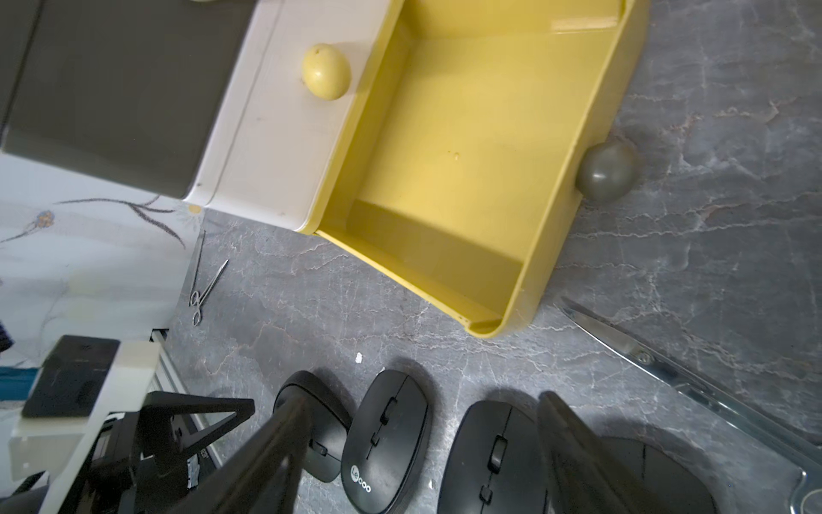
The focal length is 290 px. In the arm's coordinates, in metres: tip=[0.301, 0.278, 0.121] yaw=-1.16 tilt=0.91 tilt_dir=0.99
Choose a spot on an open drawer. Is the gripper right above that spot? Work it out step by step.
Open drawer: pixel (467, 132)
Where the gripper would land: (519, 376)
Gap right in the image ≈ -0.026 m
Gap up in the image ≈ 0.168 m
Image right, in the arm's axes = (cos(yaw), sin(yaw)) = (cos(-1.16), sin(-1.16)) = (0.399, -0.917)
Image up, in the arm's axes = (-sin(yaw), cos(yaw)) = (0.917, 0.399)
Move = gap right × image right + gap up × image up = -0.026 × (0.399, -0.917) + 0.168 × (0.917, 0.399) = (0.144, 0.091) m
Goal = tip + move = (0.301, 0.278) + (0.144, 0.091) = (0.445, 0.369) m
Length of the move = √(0.144² + 0.091²) = 0.170 m
Lined up (within 0.02 m)? 0.170 ≥ 0.02, so no
